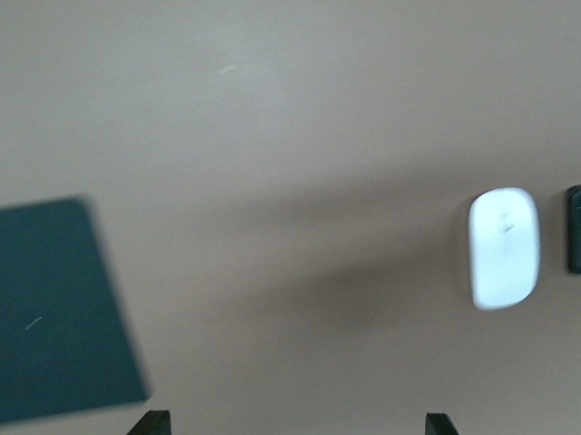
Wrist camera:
With pixel x growing to the right, is the mouse's x-coordinate larger or smaller than the gripper's in the camera image?
larger
Were the mouse moved across to the gripper's other side, would it appear left of the gripper in the image?
yes
